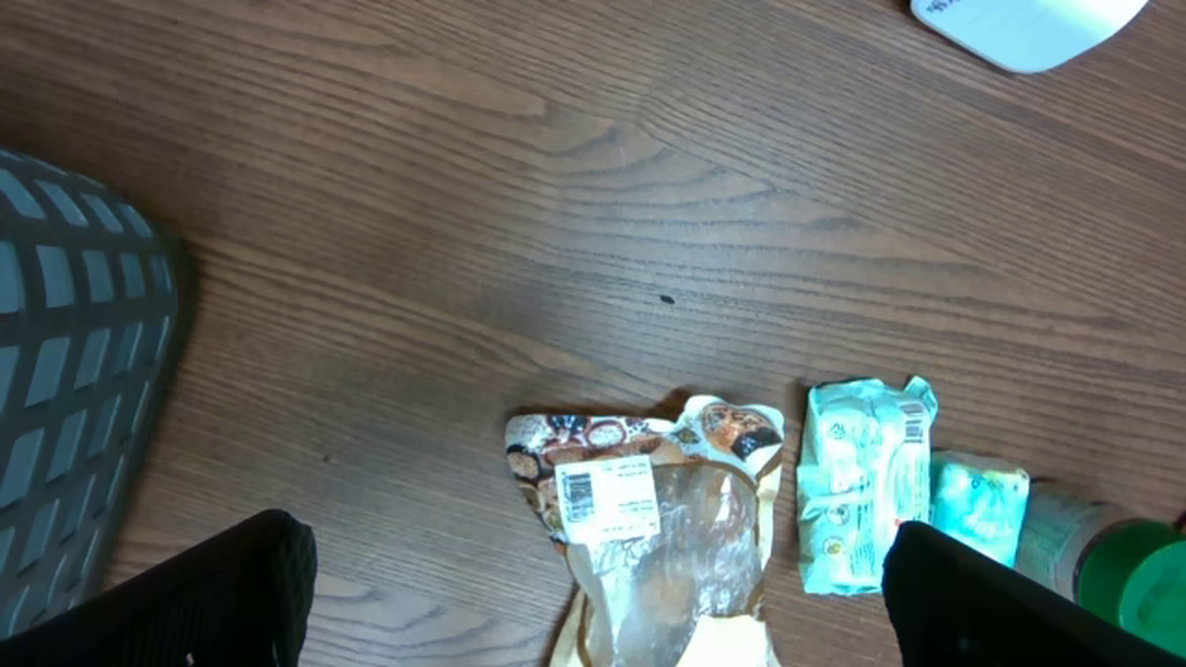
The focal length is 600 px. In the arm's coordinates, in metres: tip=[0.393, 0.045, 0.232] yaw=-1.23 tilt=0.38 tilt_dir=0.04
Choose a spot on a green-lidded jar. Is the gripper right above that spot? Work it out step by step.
Green-lidded jar: at (1101, 554)
Where the gripper would land: (544, 355)
Error right in the picture ≈ 0.280 m
Error up in the picture ≈ -0.095 m
Picture right, in the arm's axes = (cos(yaw), sin(yaw)) = (cos(-1.23), sin(-1.23)) = (0.334, -0.942)
Picture up, in the arm's axes = (-sin(yaw), cos(yaw)) = (0.942, 0.334)
Move = error right × picture right + error up × picture up = 0.280 × (0.334, -0.942) + (-0.095) × (0.942, 0.334) = (0.004, -0.295) m
Goal = tip + move = (0.393, 0.045) + (0.004, -0.295) = (0.397, -0.250) m
Length of the move = √(0.004² + (-0.295)²) = 0.295 m
Lined up (within 0.02 m)? 0.295 ≥ 0.02, so no
